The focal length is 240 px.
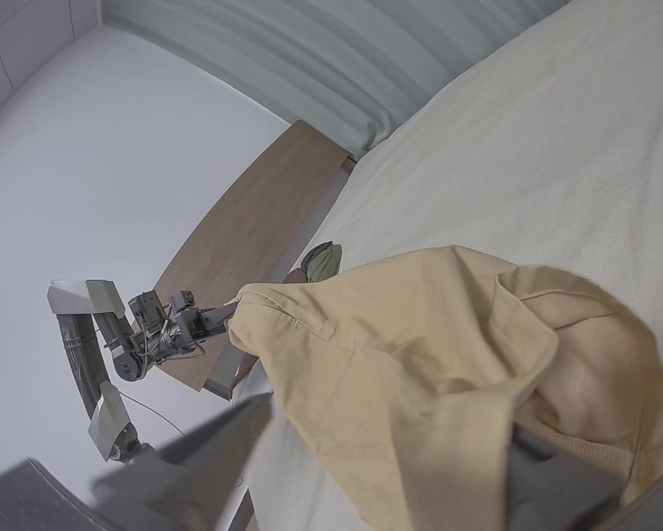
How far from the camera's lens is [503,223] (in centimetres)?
19.8

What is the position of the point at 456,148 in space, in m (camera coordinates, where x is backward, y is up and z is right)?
(-0.390, 0.225, 0.232)

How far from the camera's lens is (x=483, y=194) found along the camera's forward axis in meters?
0.251

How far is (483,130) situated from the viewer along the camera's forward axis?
1.097ft

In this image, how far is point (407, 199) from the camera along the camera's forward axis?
1.494 ft

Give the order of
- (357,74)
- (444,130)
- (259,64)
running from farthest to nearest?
(259,64) → (357,74) → (444,130)

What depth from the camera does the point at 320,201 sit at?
132.4cm

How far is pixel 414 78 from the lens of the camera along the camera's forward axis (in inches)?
34.73

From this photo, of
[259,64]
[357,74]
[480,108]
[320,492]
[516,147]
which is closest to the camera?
[320,492]

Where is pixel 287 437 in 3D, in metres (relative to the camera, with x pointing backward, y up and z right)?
(-0.319, -0.266, -0.074)

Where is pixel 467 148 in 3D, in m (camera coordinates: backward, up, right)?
(-0.352, 0.207, 0.232)

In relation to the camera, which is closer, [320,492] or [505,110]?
[320,492]

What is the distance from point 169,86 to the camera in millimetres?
1131

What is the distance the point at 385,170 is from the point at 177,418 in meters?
1.301

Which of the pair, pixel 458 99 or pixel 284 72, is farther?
pixel 284 72

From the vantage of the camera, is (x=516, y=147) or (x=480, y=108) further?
(x=480, y=108)

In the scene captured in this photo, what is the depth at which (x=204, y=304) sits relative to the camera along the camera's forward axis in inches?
38.21

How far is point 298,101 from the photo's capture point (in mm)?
1221

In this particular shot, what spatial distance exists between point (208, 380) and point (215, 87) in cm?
167.1

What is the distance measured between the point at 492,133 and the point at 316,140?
1.243m

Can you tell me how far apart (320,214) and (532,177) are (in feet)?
3.824

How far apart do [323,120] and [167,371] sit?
1477 millimetres

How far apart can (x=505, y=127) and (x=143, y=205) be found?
140.6cm
